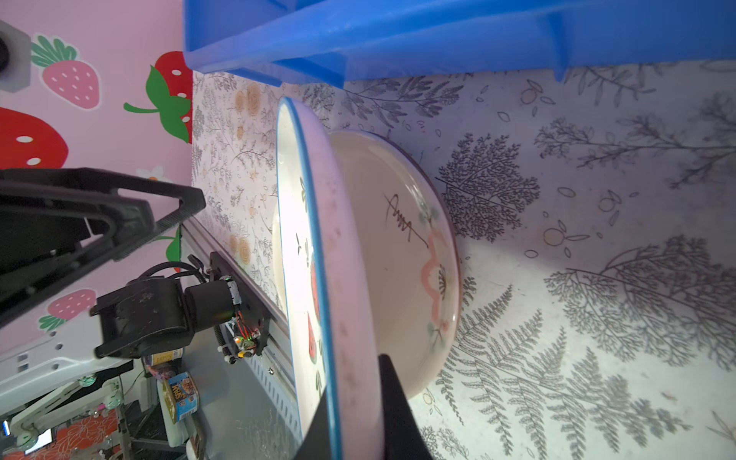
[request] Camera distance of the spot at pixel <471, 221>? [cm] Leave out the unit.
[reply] 16.7
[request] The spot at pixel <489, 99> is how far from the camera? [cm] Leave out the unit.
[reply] 15.4
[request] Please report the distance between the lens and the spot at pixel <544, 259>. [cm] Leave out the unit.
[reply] 14.3
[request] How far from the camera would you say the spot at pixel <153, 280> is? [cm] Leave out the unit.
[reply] 33.9
